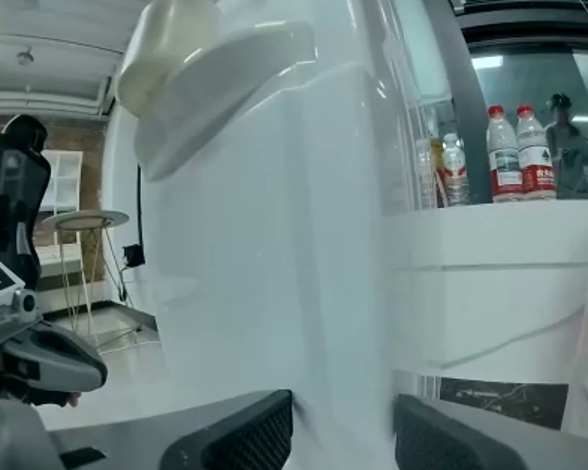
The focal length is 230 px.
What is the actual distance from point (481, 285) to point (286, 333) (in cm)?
31.7

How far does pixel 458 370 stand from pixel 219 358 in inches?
14.10

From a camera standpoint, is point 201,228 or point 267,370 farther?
point 201,228

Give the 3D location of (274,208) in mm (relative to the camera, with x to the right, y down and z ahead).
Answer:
(-10, -13, 116)

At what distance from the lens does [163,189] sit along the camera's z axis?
0.19 metres

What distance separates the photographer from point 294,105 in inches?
4.54

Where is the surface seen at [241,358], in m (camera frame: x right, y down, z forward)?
(-0.035, 0.073, 0.127)

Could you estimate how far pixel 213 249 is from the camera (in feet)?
0.47

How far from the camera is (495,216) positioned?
25.6 centimetres

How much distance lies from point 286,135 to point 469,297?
334 mm

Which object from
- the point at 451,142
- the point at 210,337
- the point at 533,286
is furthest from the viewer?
the point at 451,142

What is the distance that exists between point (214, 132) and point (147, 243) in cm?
13.9

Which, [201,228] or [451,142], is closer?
[201,228]

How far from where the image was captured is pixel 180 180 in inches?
6.84

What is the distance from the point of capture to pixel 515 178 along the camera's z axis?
30.8 centimetres

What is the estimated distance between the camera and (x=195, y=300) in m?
0.16

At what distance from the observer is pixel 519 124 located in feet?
1.02

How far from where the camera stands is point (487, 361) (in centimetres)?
23.1

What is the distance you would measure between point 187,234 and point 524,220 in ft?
1.33

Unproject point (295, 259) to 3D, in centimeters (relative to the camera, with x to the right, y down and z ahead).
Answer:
(0.1, 1.1, 10.7)

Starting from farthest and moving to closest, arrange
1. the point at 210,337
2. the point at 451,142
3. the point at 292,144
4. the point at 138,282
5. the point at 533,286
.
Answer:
the point at 138,282
the point at 451,142
the point at 533,286
the point at 210,337
the point at 292,144

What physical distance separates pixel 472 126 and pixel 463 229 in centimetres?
38.0

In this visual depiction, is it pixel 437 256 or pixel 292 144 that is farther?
pixel 437 256
